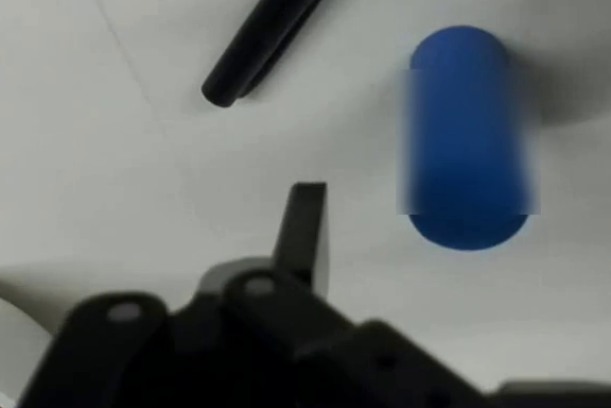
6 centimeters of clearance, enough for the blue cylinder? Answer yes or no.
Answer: yes
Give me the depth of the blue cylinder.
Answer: around 17.2 centimeters
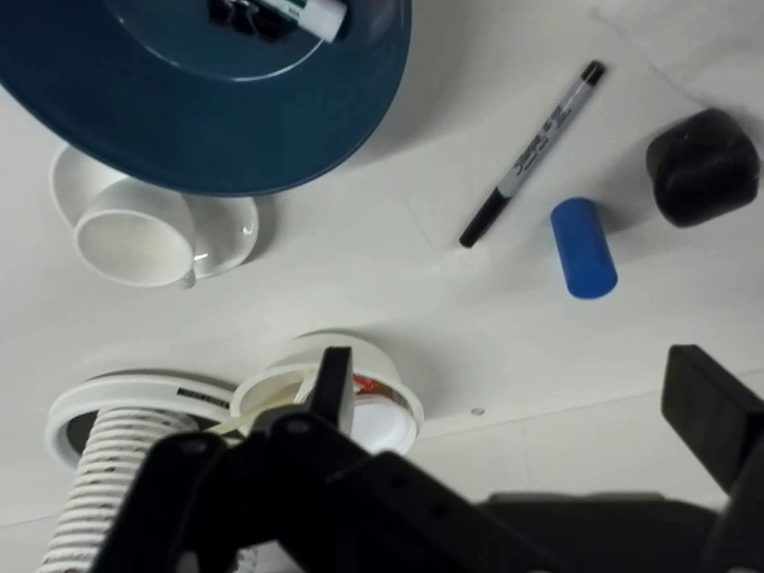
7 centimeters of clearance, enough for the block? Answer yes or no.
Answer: yes
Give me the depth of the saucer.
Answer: around 37.1 centimeters
